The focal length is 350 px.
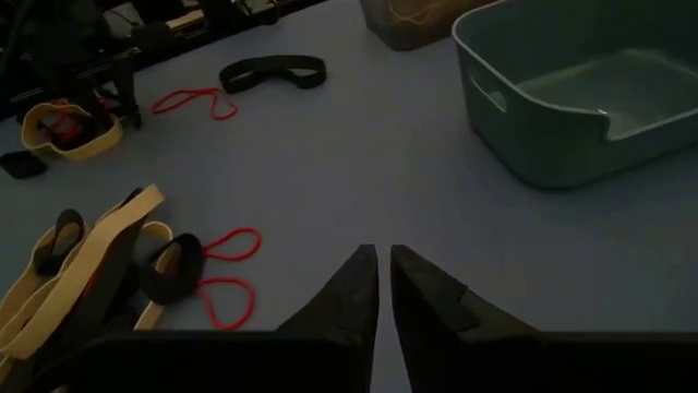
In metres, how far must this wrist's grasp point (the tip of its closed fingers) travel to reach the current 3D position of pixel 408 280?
0.026

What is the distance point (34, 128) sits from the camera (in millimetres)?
437

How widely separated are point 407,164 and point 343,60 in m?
0.201

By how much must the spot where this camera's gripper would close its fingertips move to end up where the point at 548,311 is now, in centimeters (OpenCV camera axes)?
(9.7, 4.4, 8.5)

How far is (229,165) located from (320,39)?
241mm

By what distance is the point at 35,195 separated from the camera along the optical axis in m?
0.373

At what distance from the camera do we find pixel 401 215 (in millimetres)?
257

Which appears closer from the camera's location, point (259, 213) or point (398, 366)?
point (398, 366)

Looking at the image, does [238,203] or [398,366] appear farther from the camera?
[238,203]

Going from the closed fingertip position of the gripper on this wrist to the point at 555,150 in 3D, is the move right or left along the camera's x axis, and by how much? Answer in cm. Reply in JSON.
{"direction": "right", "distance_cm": 10.9}

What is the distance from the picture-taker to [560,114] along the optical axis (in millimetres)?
184

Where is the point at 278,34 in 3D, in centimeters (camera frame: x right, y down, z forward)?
(-10.9, -24.0, 51.6)

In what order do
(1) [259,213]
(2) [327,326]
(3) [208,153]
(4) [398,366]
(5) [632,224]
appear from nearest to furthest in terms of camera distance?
1. (2) [327,326]
2. (4) [398,366]
3. (5) [632,224]
4. (1) [259,213]
5. (3) [208,153]

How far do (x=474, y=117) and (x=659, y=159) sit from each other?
127 mm

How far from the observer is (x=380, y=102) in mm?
355

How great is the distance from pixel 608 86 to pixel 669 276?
0.178m

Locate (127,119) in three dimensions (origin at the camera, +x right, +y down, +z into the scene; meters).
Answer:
(-0.285, -0.100, 0.443)

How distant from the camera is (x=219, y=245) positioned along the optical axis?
0.275m

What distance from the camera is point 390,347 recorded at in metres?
0.199

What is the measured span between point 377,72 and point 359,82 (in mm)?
25

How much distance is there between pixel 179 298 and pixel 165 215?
93mm

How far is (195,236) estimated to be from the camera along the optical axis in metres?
0.286

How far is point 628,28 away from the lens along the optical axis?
30.3cm

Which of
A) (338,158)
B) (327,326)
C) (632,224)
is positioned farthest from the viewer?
(338,158)

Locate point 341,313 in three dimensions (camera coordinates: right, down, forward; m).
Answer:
(-0.002, 0.020, 0.063)

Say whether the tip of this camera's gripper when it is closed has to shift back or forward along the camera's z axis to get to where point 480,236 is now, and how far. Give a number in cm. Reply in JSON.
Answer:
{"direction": "forward", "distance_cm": 12.4}

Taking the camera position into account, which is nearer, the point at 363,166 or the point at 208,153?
the point at 363,166
